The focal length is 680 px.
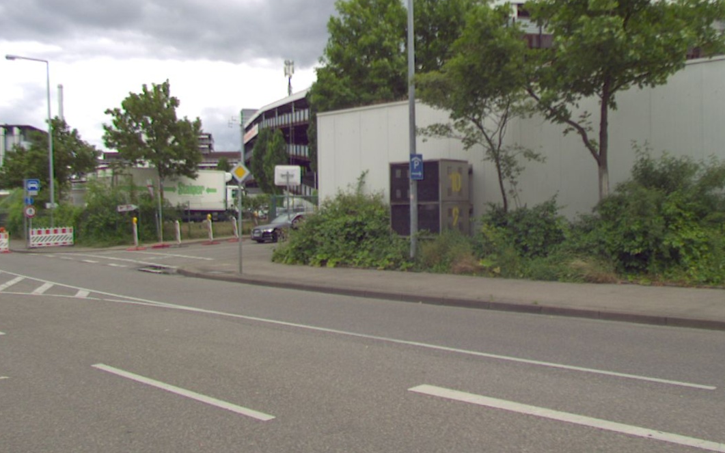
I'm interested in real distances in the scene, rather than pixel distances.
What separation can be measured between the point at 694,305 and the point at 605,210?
667 cm

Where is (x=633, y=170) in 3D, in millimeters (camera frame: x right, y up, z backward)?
(6465, 1308, -16046)

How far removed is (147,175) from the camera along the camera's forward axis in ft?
139

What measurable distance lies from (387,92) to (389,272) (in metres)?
11.4

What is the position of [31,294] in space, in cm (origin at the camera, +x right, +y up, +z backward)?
(-667, -134, -1404)

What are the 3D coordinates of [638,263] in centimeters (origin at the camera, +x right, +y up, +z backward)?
(538, -69, -1313)

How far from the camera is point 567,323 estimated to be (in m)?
9.65

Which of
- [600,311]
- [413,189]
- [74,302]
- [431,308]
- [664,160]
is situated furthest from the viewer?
[413,189]

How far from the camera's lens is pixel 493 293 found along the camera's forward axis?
12313 mm

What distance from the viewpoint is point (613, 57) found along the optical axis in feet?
43.4

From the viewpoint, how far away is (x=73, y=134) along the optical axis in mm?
48259

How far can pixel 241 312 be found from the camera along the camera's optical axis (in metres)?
11.1

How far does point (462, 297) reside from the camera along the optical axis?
39.6ft

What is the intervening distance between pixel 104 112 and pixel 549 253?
98.9ft

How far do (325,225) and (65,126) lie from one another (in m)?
35.0

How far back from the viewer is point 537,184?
17711mm

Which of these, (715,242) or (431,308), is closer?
(431,308)

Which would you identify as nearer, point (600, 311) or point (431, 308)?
point (600, 311)

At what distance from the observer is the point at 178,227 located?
135 ft

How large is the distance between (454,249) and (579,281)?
3693 millimetres

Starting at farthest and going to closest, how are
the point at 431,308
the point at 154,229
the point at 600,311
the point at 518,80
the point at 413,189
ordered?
the point at 154,229 > the point at 413,189 > the point at 518,80 > the point at 431,308 > the point at 600,311

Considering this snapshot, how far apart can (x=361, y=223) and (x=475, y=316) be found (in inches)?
364

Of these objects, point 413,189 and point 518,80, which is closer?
point 518,80
